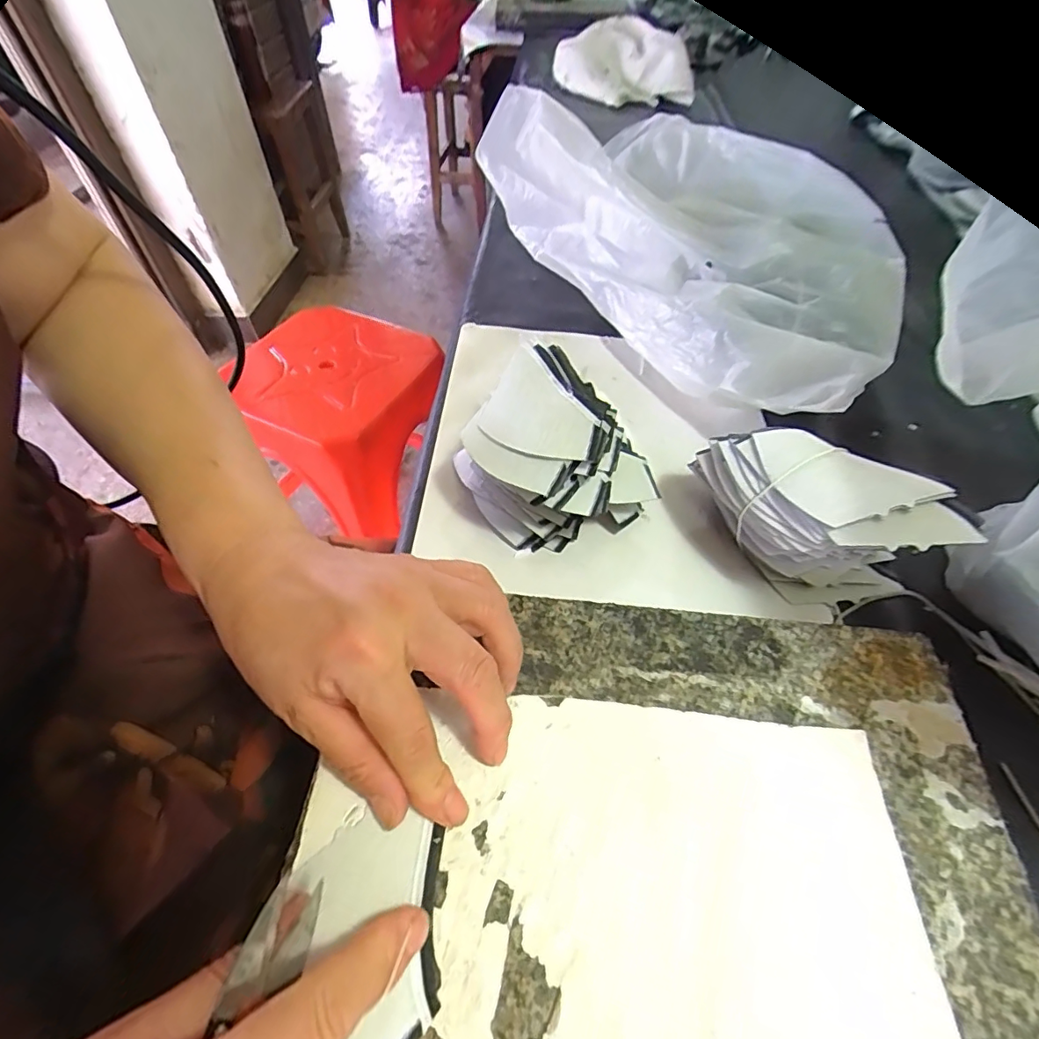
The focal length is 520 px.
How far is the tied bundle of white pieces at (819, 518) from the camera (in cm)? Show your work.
Endpoints: (710, 441), (982, 543)
True size ≈ 17.1 cm
Apparent size = √((982 − 710)² + (543 − 441)²) = 290 px
Depth = focal length × true size / apparent size = 520 × 17.1 / 290 = 30.7 cm
